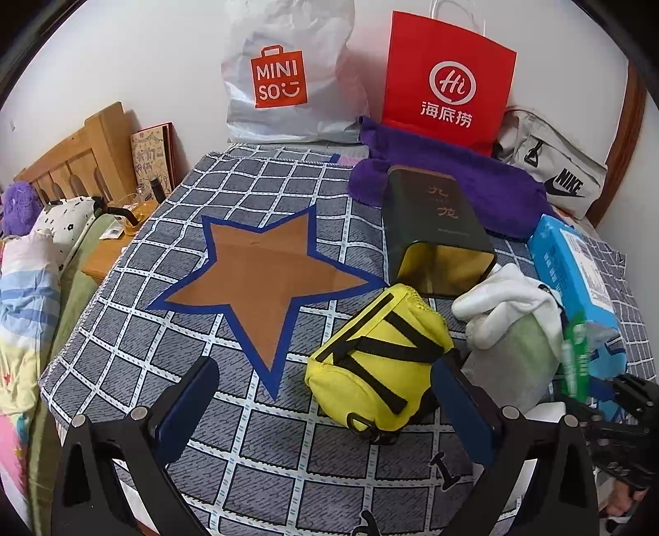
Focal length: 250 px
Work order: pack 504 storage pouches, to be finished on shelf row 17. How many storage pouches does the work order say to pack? 504 storage pouches
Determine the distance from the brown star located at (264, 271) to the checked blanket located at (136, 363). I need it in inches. 5.3
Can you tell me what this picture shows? A robot gripper's view of a table with a checked cover, holding a star-shaped piece, a yellow and black bag, a dark box, a purple cloth and shopping bags, with a bed at the left.
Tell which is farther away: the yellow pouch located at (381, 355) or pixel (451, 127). pixel (451, 127)
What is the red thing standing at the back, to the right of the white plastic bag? A red shopping bag
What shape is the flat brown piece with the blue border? It is a five-pointed star.
